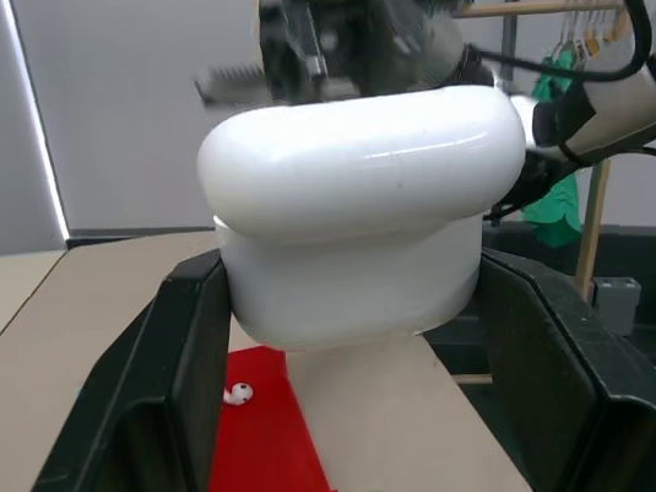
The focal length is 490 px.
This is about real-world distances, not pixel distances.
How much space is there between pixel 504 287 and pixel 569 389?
26mm

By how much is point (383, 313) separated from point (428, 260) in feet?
0.044

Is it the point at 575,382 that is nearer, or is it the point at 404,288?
the point at 575,382

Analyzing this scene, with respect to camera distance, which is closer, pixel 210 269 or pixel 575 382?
pixel 575 382

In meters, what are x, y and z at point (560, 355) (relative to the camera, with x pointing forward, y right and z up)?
(0.067, 0.032, -0.015)

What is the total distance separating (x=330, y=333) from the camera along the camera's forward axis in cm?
9.4

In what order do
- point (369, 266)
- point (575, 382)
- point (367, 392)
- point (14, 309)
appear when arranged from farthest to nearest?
point (14, 309) → point (367, 392) → point (369, 266) → point (575, 382)

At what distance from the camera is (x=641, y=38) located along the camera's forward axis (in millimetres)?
271

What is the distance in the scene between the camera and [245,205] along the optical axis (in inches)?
2.87

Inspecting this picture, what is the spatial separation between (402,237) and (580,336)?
0.032 metres

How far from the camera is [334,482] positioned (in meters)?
0.275

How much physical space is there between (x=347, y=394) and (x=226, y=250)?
0.892 feet

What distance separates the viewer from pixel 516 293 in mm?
82

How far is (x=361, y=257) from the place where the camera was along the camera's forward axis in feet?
0.291

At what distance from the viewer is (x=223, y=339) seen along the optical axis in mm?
93

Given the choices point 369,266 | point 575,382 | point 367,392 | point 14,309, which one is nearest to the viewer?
point 575,382

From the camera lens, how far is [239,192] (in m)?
0.072

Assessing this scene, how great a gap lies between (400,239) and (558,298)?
0.027 meters

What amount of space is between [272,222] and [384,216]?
17 mm

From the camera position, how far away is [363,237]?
3.41 inches

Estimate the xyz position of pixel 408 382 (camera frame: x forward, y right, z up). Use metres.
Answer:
(0.349, 0.057, -0.097)

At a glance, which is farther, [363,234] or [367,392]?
[367,392]

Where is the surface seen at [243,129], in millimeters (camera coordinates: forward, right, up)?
(75, -13, 18)
